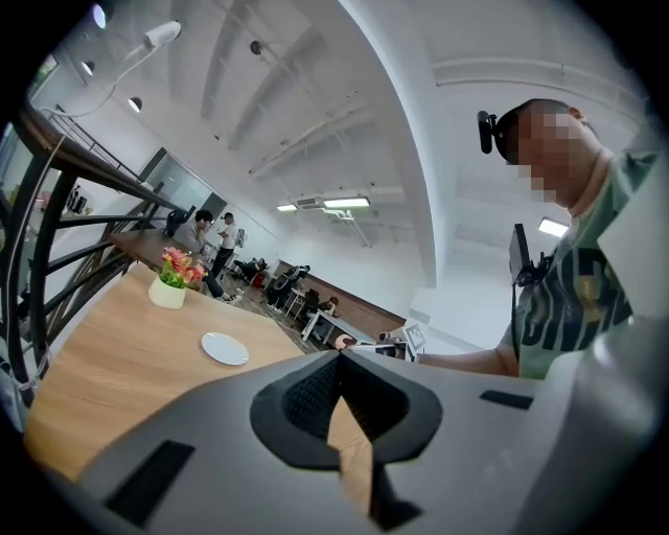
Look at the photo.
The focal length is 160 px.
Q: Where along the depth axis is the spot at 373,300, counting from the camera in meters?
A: Approx. 3.45 meters.
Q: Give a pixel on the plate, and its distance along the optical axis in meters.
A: 225,347, 0.41 meters
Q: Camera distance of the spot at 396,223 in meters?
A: Approx. 3.30 meters.
